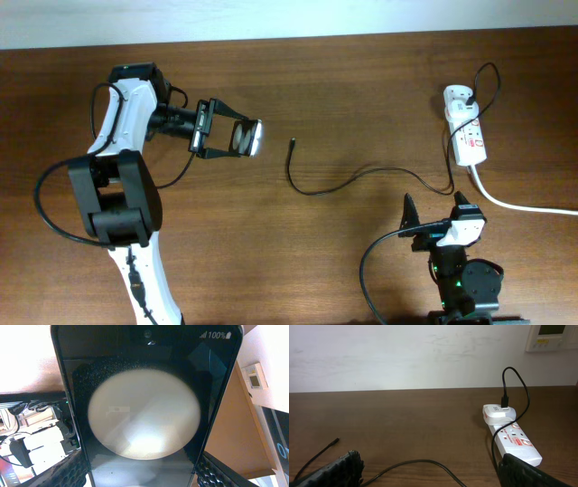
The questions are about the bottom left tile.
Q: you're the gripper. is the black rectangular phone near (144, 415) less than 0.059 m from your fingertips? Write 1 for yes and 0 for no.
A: 1
